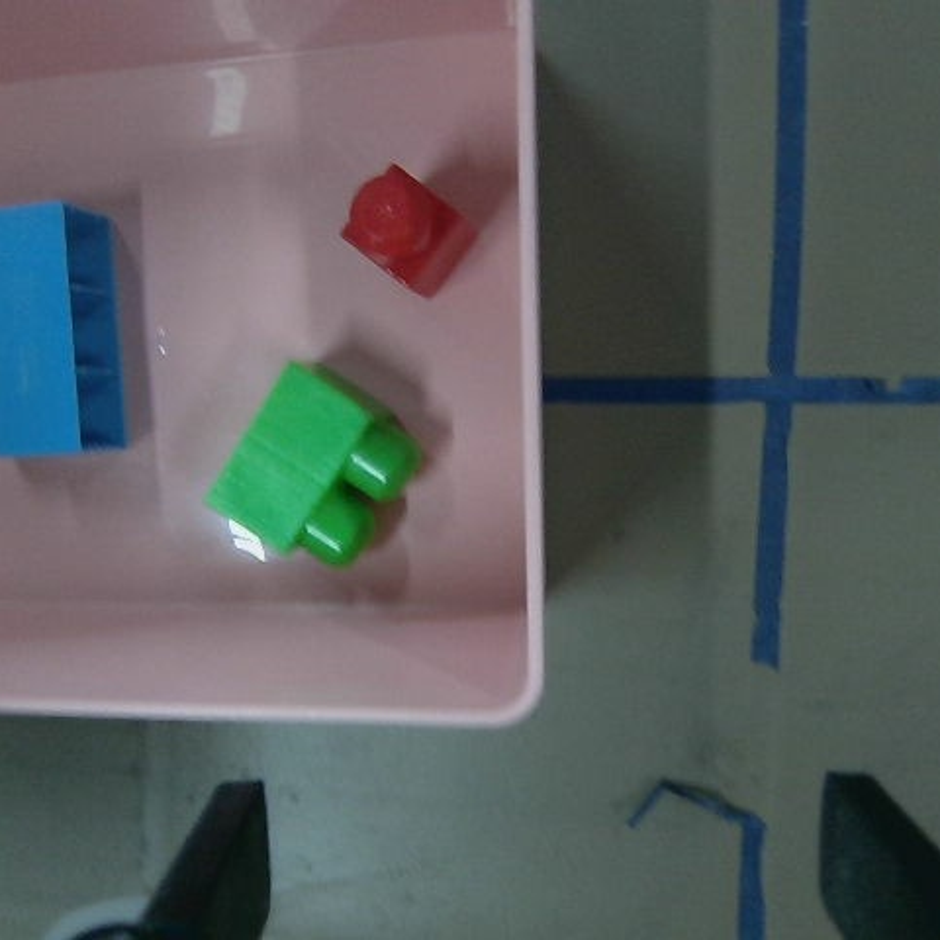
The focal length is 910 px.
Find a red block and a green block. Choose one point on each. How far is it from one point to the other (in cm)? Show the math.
Red block: pixel (404, 230), depth ~ 31.3 cm
Green block: pixel (322, 451), depth ~ 32.9 cm
Difference in the image plane ~ 8.2 cm
Depth difference = 32.9 - 31.3 = 1.6 cm
Distance = sqrt(difference in the image plane**2 + depth difference**2) = sqrt(8.2**2 + 1.6**2) = 8.4 cm
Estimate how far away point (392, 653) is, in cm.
31.2
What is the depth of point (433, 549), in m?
0.359
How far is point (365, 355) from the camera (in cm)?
35.7
